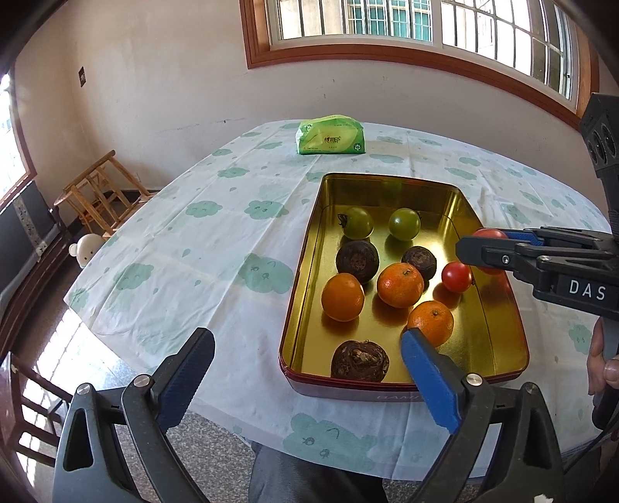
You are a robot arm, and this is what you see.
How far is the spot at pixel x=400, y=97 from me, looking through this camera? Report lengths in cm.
67.0cm
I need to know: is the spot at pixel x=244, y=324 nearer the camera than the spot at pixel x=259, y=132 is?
Yes
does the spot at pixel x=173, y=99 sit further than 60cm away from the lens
Yes
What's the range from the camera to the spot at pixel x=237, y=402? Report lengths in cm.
15.4cm
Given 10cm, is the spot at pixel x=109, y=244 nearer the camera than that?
No
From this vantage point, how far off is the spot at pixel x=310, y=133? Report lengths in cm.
42.1cm
